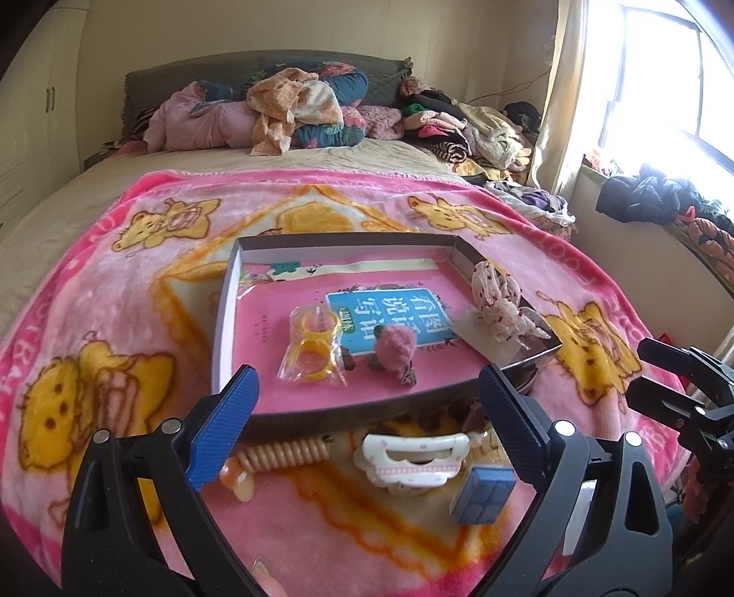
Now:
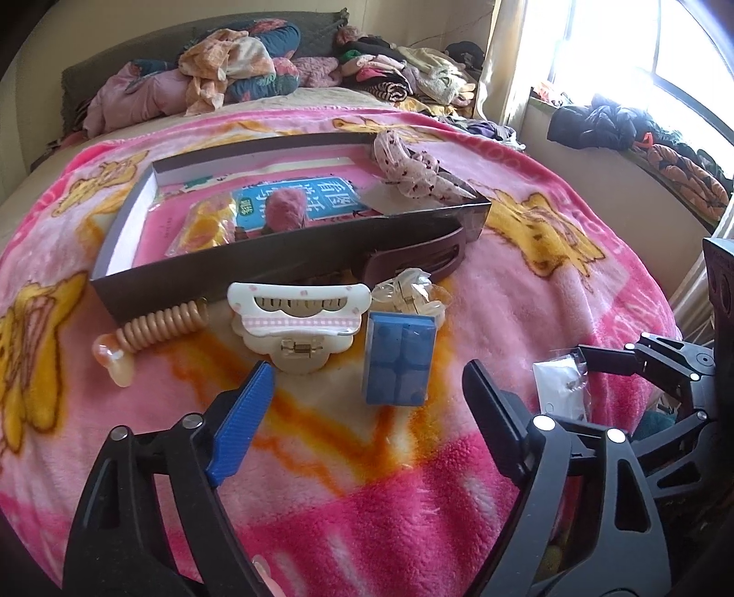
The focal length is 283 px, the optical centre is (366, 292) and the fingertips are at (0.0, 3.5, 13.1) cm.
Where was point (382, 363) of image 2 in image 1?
[475, 502]
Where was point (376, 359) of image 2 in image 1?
[473, 500]
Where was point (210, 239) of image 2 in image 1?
[323, 368]
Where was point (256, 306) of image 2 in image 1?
[387, 457]
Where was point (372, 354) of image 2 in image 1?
[471, 497]
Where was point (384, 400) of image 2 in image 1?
[469, 521]
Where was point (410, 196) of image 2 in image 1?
[501, 340]
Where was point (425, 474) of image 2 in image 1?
[484, 565]
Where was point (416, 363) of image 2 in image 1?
[497, 501]
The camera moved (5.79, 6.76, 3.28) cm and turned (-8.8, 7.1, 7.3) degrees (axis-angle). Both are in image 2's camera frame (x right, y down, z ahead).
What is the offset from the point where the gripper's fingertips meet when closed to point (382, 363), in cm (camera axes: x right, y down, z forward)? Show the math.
Same point in image 1: (475, 502)
Lens distortion: too large to triangulate
Estimated depth ≈ 12.1 cm
Right of the camera = (x - centre x) × depth / focal length = (382 - 366) × 12.1 / 283 = 0.7 cm
Down from the camera = (y - centre y) × depth / focal length = (363 - 292) × 12.1 / 283 = 3.0 cm
Offset = (right, down, depth) - fingertips = (0.7, 3.0, 12.1) - (0.0, 3.5, 13.1) = (0.7, -0.5, -1.0) cm
Between the fingers? yes
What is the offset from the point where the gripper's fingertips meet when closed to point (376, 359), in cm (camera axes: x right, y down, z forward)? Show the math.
Same point in image 1: (473, 500)
Lens distortion: too large to triangulate
Estimated depth ≈ 12.1 cm
Right of the camera = (x - centre x) × depth / focal length = (376 - 366) × 12.1 / 283 = 0.4 cm
Down from the camera = (y - centre y) × depth / focal length = (359 - 292) × 12.1 / 283 = 2.9 cm
Offset = (right, down, depth) - fingertips = (0.4, 2.9, 12.1) - (0.0, 3.5, 13.1) = (0.4, -0.6, -1.0) cm
Between the fingers? yes
